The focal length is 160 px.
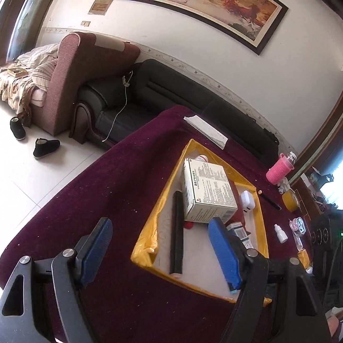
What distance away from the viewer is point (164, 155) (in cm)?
33.9

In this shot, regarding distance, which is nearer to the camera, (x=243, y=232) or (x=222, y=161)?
(x=243, y=232)

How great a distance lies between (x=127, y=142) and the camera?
308 mm

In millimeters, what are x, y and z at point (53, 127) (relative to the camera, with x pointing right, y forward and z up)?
(-965, 1055, 380)

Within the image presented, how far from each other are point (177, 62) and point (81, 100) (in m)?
1.094

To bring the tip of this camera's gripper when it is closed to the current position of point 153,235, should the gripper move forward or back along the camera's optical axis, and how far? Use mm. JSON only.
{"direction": "forward", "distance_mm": 49}

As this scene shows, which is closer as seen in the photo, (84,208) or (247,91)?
(84,208)

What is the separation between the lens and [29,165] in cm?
83.7

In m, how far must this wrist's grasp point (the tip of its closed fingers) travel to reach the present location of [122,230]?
0.076

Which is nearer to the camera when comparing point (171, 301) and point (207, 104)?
point (171, 301)

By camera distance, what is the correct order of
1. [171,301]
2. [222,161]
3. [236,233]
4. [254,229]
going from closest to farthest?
[171,301], [236,233], [254,229], [222,161]

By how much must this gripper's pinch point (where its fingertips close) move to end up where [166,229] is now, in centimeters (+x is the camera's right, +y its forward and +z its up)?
(0.4, 8.5, -3.7)

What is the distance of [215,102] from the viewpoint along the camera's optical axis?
1467mm

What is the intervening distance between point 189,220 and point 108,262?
0.428 ft

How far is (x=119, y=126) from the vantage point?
1103 mm

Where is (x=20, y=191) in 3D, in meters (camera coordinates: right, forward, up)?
(-0.949, 0.685, -0.116)

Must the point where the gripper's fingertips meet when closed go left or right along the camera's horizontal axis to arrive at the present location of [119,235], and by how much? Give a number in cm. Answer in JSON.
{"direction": "left", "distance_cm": 4.9}

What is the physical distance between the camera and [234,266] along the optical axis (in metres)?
0.065

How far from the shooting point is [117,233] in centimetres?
17.4

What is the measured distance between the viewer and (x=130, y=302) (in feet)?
0.400

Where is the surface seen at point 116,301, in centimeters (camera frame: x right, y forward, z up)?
(-5.2, 11.6, -12.8)

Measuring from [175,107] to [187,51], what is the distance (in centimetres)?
125.7

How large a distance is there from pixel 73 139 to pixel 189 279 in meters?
1.469

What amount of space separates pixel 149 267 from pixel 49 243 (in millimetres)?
112

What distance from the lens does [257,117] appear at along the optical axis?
5.331ft

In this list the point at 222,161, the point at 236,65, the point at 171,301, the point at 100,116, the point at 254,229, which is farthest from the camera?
the point at 236,65

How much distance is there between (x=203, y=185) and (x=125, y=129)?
999 mm
